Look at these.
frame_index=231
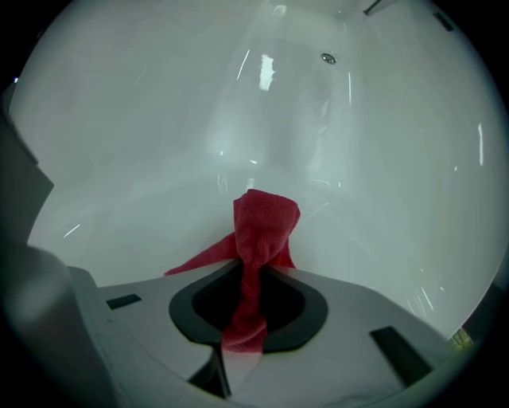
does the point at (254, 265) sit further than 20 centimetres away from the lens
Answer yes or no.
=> no
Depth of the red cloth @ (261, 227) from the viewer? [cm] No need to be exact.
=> 11 centimetres
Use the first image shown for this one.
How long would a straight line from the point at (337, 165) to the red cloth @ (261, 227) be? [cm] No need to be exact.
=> 35 centimetres
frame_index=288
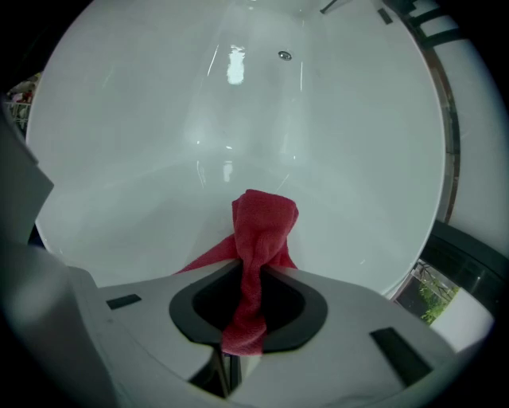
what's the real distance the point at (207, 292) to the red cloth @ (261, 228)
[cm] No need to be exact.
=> 7 centimetres
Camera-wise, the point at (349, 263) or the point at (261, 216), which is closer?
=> the point at (261, 216)
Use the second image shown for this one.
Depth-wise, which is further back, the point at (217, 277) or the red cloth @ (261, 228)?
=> the red cloth @ (261, 228)
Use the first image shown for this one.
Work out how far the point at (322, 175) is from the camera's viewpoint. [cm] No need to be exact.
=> 33 centimetres
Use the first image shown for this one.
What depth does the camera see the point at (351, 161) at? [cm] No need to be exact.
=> 29 centimetres
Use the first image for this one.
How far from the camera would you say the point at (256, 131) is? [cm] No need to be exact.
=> 33 centimetres
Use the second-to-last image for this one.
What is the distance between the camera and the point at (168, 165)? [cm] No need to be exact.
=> 28 centimetres
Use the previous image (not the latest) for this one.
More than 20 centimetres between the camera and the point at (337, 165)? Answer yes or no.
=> yes
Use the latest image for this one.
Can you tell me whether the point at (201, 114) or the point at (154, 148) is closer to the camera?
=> the point at (154, 148)
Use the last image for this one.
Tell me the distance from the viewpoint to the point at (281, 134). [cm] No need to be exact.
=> 42 centimetres
